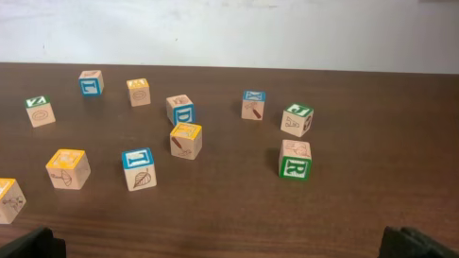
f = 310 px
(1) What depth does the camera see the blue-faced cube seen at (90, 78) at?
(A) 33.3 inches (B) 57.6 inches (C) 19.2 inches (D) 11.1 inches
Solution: C
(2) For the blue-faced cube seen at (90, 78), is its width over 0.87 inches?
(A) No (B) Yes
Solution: B
